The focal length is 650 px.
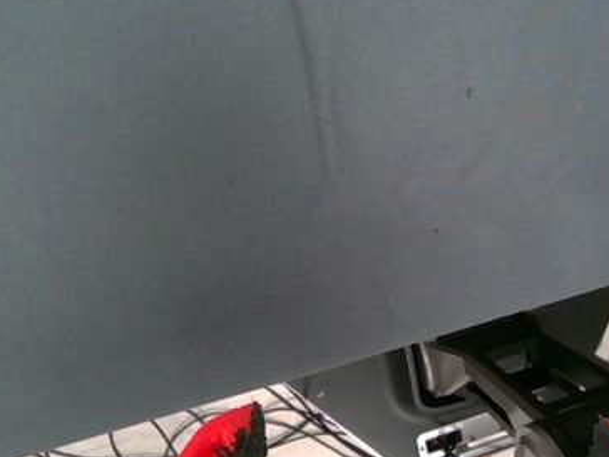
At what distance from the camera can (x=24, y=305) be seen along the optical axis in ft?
0.65

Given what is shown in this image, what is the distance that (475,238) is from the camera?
218mm

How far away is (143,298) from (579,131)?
0.15 m

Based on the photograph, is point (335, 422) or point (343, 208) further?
point (335, 422)

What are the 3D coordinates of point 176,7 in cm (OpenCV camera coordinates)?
(-3.3, -5.7, 17.7)

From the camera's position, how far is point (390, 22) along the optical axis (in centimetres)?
18.8

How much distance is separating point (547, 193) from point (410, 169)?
51mm

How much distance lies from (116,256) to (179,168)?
3.3 cm

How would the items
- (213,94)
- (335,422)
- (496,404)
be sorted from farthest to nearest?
1. (335,422)
2. (496,404)
3. (213,94)

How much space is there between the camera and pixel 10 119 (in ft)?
0.59

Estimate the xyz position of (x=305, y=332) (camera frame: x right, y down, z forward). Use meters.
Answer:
(0.000, 0.035, 0.217)

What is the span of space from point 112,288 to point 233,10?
0.287 feet

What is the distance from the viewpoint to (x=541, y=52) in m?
0.20

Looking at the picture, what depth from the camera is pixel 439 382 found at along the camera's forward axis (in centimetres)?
87.1

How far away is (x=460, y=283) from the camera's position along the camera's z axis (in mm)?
223

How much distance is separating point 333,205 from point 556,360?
2.119 ft

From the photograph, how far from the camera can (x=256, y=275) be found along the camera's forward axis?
0.21m

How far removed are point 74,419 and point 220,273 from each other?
6.8 cm

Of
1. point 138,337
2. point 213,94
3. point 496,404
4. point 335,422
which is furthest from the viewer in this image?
point 335,422

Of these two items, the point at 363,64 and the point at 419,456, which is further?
the point at 419,456

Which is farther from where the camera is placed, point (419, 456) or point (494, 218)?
point (419, 456)

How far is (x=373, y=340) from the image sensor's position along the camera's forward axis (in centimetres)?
22.3

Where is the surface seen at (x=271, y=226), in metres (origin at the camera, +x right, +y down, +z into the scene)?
(-0.010, 0.000, 0.203)
